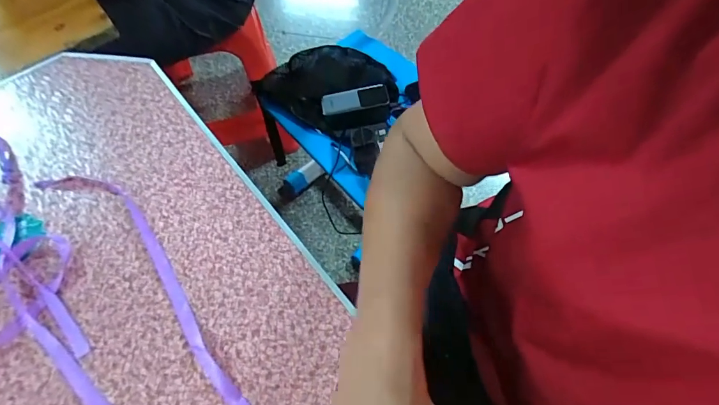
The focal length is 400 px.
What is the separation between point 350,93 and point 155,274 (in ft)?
1.81

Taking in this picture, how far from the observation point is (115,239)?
1.084 ft

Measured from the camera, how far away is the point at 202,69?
1.39 meters

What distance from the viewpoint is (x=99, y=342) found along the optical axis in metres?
0.29

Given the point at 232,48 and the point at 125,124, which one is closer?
the point at 125,124

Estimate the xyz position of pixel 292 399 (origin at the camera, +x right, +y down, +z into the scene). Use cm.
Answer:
(-4.7, 13.9, 28.4)

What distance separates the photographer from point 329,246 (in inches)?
44.07

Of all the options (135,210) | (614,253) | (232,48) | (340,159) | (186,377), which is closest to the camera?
(614,253)

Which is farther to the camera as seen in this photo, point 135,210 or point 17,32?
point 17,32

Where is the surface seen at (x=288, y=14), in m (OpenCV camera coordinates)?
(-0.281, -0.740, 1.565)

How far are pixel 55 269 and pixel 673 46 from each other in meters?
0.41

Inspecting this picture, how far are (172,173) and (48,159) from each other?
11.3 centimetres

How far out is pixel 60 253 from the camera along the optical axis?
322 millimetres

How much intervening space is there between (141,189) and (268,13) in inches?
54.64

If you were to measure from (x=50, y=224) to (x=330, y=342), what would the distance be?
0.26m

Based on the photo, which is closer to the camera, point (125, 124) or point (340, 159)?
point (125, 124)

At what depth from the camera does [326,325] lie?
305 mm

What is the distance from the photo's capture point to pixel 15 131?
37.1cm

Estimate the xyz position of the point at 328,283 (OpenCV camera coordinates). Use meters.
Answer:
(-0.025, 0.064, 0.317)

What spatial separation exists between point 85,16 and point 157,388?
40.8 cm

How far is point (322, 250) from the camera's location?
1.11 m

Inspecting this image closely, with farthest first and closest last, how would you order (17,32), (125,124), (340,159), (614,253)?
(340,159)
(17,32)
(125,124)
(614,253)

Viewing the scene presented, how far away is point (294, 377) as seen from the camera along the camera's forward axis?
0.951ft
